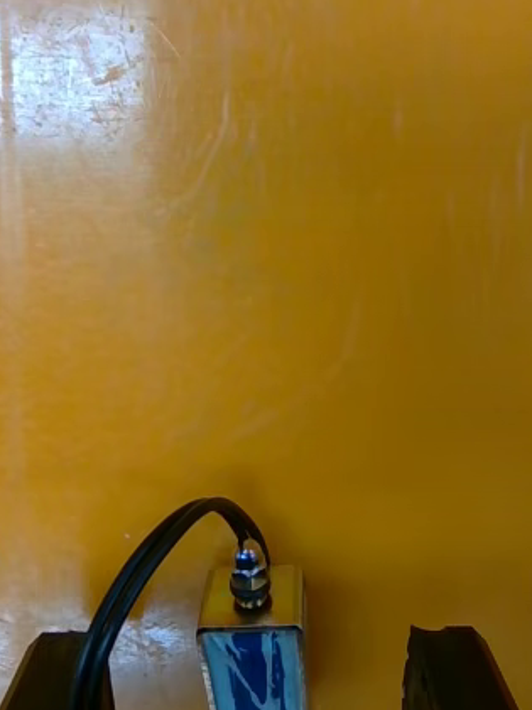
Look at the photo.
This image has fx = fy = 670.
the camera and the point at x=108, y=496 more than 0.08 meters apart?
Yes
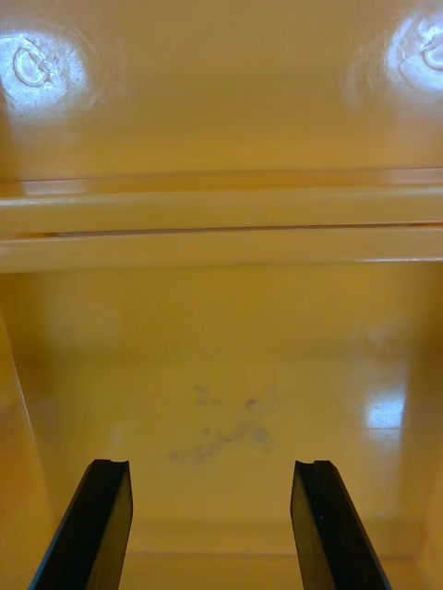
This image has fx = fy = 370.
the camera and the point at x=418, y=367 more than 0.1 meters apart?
Yes
